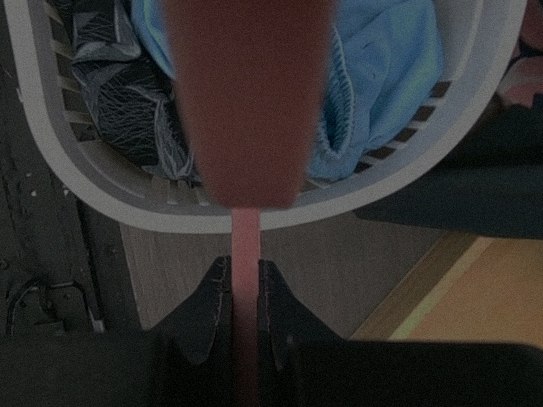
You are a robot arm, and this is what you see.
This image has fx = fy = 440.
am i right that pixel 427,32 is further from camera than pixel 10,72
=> no
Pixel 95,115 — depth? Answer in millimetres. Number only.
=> 297
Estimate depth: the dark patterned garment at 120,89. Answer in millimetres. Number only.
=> 297
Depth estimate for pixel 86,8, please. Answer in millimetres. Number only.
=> 270
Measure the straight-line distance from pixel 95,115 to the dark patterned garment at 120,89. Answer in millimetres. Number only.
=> 24
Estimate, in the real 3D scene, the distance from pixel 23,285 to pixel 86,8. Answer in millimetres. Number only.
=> 270
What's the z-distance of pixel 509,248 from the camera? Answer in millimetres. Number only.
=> 510
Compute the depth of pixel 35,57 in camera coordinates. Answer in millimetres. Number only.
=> 242
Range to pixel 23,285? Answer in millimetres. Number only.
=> 407
